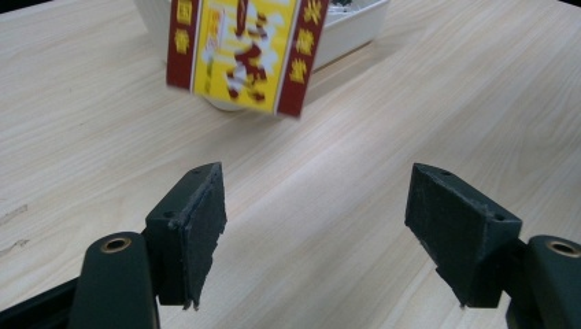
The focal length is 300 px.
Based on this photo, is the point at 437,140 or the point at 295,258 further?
the point at 437,140

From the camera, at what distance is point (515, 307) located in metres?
0.063

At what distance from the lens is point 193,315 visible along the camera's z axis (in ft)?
0.528

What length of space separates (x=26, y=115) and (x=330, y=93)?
0.264 metres

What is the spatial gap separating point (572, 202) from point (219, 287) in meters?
0.249

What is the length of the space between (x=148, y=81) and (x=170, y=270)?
0.879ft

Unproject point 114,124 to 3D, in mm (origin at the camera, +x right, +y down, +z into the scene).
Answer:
(-147, -34, 247)

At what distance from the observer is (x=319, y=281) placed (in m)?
0.174

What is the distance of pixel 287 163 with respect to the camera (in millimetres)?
226

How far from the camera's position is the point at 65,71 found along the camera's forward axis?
0.947ft

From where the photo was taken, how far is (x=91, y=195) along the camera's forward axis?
20.5 cm

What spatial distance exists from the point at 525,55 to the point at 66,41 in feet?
1.656

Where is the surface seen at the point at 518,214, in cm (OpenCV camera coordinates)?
(15.8, 3.4, 20.4)

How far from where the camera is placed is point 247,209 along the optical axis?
20.1 cm

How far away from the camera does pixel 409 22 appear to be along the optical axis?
0.363 metres

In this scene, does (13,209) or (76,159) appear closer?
(13,209)

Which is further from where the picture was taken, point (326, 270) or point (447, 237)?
point (326, 270)

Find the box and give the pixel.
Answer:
(239,55)
